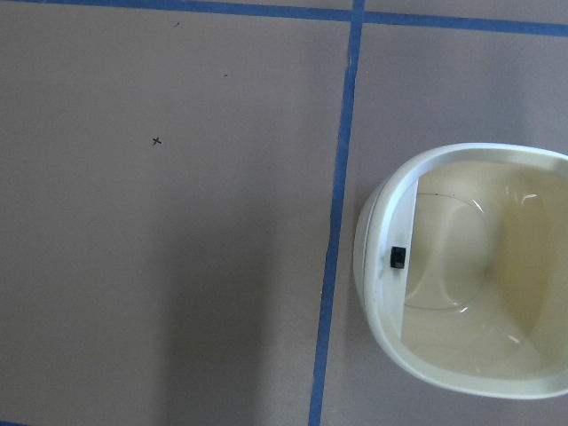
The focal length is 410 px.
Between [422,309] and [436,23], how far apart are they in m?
0.247

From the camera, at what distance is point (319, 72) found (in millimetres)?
362

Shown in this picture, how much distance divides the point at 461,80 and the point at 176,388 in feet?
1.209

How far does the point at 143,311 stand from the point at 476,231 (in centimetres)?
29.8

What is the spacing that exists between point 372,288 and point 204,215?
19.3 centimetres

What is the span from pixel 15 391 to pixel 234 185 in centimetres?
27.8

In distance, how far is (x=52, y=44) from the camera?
0.379m

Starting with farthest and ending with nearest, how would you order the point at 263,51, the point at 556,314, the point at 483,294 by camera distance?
1. the point at 263,51
2. the point at 483,294
3. the point at 556,314

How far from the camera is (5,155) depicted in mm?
381

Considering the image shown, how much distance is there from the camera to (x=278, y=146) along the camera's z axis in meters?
0.363

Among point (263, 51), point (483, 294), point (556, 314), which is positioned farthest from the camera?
point (263, 51)

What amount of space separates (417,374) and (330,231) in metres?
0.160

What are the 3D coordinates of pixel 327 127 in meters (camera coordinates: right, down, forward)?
(0.038, -0.074, 0.360)

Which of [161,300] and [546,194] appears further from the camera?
[161,300]

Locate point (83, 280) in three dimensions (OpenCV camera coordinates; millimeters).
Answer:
(-183, 62, 374)

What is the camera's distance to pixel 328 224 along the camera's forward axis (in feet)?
1.179

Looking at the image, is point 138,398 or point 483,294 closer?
point 483,294

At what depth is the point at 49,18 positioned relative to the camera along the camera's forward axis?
380 mm

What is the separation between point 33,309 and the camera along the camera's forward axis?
377 mm

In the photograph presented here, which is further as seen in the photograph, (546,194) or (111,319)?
(111,319)

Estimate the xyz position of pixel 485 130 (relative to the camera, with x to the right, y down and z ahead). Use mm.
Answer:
(171, -70, 351)

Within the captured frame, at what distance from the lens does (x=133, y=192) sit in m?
0.372

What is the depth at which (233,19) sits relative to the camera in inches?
14.48
